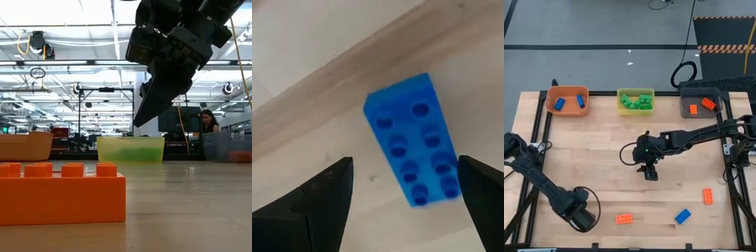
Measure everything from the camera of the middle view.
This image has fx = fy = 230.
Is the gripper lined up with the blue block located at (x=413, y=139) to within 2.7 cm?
Yep
